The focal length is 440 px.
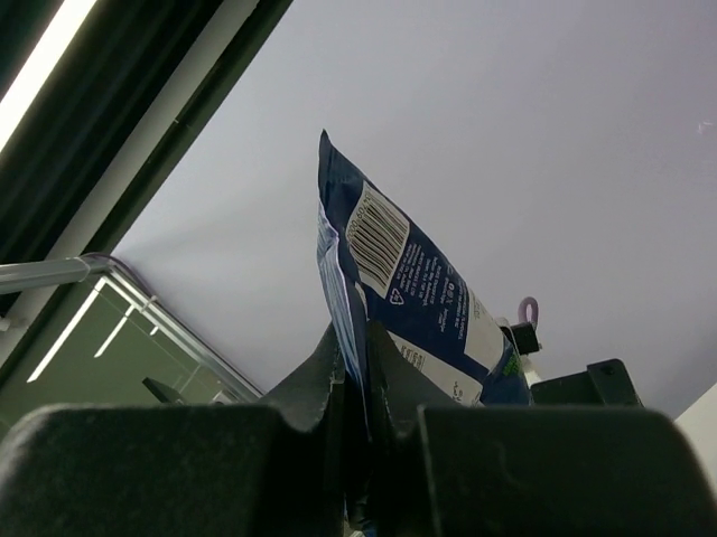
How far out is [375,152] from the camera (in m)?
0.75

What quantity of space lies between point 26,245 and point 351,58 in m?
2.38

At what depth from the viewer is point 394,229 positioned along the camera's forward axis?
17.5 centimetres

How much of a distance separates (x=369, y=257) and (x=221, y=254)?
708 mm

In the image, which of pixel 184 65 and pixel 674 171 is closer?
pixel 674 171

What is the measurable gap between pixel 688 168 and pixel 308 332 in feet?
2.24

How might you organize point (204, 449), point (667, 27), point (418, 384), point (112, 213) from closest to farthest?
1. point (204, 449)
2. point (418, 384)
3. point (667, 27)
4. point (112, 213)

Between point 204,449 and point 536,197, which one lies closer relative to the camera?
point 204,449

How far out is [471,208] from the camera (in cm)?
73.8

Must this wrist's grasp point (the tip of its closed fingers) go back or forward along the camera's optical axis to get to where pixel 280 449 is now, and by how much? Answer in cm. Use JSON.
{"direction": "back", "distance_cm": 10.7}

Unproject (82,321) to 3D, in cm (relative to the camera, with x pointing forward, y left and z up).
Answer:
(280.4, 181.1, -31.2)

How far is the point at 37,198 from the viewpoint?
2170 mm

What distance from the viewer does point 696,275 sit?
69.8 cm

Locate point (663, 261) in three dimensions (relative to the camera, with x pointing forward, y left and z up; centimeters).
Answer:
(70.2, -48.7, 2.0)

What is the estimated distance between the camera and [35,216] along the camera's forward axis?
224.3cm

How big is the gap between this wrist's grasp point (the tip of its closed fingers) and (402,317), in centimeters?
2.5

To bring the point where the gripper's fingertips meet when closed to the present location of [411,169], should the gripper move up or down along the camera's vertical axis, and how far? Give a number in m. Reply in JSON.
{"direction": "up", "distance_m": 0.196}

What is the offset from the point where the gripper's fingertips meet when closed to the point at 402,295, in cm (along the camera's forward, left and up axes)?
(2.0, -1.7, 1.1)

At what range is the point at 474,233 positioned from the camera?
742 millimetres

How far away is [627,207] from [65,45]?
2.08 meters

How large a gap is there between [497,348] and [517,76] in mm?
628

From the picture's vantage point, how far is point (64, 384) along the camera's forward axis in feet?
9.38

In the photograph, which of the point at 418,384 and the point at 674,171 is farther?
the point at 674,171

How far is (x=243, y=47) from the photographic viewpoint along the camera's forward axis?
6.826 ft

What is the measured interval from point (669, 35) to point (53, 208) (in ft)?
8.76

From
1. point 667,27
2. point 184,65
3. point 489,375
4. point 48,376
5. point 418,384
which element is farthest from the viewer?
point 48,376

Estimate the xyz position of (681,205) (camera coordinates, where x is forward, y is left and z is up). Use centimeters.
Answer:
(68.9, -50.6, 10.8)
